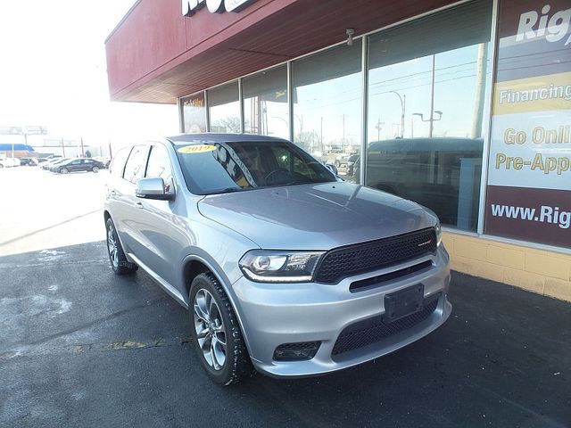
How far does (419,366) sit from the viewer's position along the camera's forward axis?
10.1ft

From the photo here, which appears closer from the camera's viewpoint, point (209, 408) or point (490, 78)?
point (209, 408)

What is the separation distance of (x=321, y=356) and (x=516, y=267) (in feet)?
10.8

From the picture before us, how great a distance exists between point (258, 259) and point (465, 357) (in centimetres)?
196

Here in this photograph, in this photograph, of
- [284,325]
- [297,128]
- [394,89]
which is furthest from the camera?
[297,128]

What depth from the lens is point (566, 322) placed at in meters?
3.74

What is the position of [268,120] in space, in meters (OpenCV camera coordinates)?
(-0.38, -2.16, 9.36)

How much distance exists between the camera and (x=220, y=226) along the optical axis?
2.73 meters

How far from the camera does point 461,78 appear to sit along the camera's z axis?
5305 millimetres

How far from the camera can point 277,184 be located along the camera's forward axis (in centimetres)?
363

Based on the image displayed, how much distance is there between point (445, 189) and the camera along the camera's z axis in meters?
5.63

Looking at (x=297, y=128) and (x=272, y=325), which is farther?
(x=297, y=128)

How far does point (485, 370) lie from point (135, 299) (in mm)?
3585

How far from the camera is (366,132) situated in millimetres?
6719

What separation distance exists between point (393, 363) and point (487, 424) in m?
0.80

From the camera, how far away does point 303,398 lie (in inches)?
107

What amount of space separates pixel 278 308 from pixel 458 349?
1.83 m

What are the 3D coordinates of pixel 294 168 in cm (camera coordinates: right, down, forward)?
(9, -46, 402)

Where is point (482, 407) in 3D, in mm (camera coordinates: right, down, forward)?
(1263, 1240, 2594)

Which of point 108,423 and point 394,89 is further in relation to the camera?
point 394,89

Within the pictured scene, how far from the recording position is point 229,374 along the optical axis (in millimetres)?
2699

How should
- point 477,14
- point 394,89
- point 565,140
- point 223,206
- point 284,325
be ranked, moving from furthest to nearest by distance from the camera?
point 394,89 > point 477,14 > point 565,140 > point 223,206 > point 284,325

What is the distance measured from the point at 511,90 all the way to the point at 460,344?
2.99m
